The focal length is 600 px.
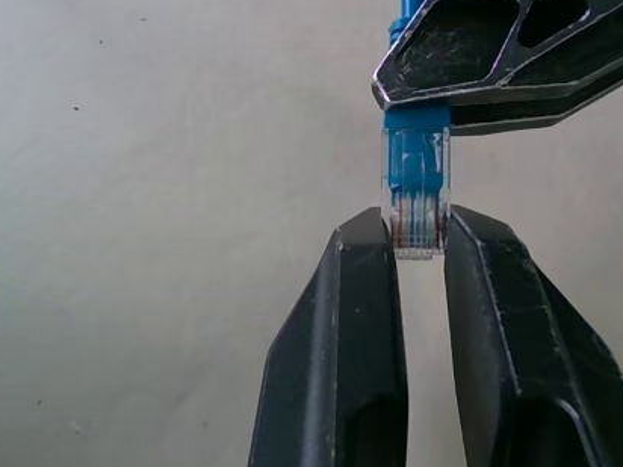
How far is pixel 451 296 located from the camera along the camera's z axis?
0.304 feet

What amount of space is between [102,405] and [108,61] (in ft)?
0.315

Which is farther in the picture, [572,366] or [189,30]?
[189,30]

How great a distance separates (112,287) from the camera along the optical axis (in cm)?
12.4

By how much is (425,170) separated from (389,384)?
0.039 metres

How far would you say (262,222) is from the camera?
0.444 feet

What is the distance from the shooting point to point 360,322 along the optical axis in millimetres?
68

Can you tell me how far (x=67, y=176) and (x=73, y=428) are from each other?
59 millimetres

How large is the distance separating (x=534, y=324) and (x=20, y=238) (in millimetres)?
107

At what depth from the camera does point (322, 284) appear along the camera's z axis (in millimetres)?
76

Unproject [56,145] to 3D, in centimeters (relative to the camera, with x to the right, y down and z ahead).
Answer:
(-6.0, -2.1, 14.6)

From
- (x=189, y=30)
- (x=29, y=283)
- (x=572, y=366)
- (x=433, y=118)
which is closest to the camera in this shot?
(x=572, y=366)

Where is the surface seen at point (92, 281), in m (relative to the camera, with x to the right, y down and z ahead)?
(-0.044, 0.010, 0.125)

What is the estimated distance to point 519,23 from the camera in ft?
0.260

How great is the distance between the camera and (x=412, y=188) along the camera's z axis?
3.56 inches

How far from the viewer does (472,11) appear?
0.084 metres

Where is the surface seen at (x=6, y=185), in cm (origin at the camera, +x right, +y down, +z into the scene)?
(-6.7, -1.1, 13.8)

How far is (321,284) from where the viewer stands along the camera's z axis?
0.076 meters

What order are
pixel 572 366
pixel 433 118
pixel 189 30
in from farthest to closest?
pixel 189 30 > pixel 433 118 > pixel 572 366

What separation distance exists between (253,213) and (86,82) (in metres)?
0.062

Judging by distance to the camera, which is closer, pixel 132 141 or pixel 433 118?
pixel 433 118

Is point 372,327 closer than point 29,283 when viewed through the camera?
Yes

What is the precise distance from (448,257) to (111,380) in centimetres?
6.5
